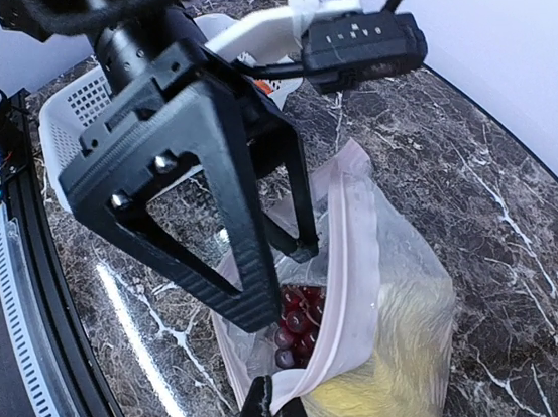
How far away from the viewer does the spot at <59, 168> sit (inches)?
approx. 15.0 in

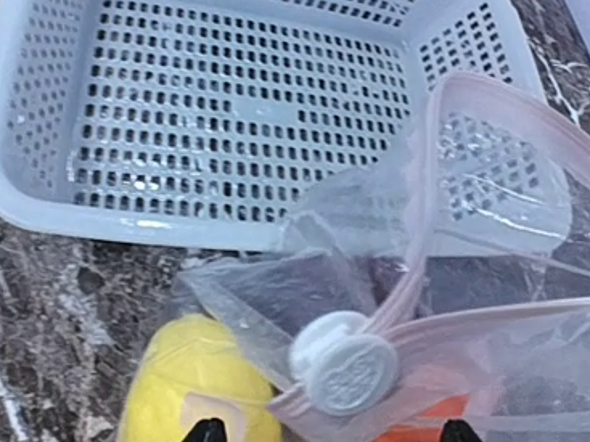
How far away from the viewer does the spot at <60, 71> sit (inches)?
approx. 12.0 in

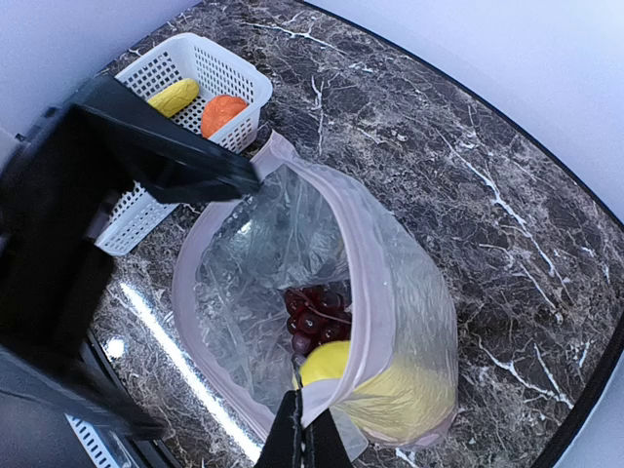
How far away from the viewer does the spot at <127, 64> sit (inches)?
approx. 24.5 in

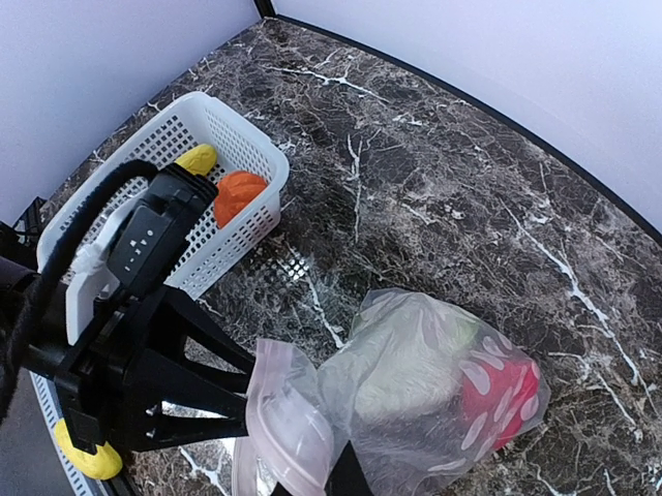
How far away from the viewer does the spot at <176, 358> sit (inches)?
approx. 7.3 in

